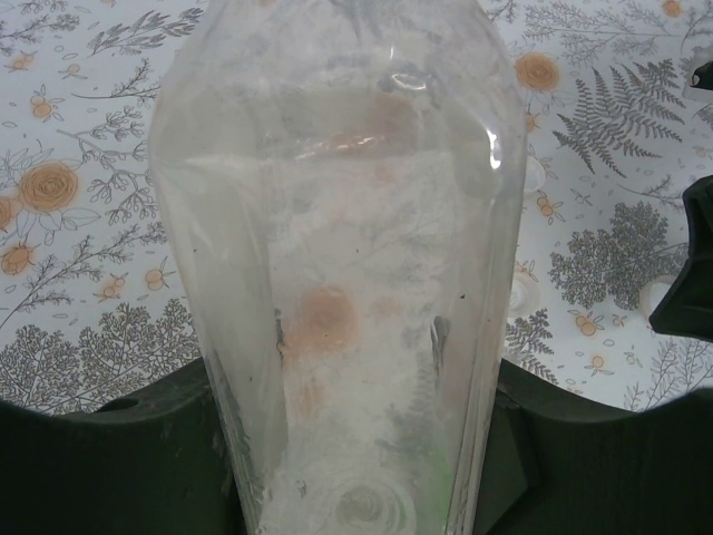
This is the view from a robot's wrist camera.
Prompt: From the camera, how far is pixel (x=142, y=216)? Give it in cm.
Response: About 31.4 centimetres.

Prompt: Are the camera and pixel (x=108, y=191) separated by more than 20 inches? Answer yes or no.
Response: no

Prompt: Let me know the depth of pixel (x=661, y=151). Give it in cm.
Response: 37.6 centimetres.

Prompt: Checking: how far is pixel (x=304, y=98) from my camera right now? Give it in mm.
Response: The depth is 315 millimetres.

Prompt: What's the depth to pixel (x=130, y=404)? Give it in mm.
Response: Pixel (x=130, y=404) sits about 75 millimetres away.

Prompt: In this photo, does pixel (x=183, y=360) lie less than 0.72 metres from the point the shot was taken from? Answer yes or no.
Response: yes

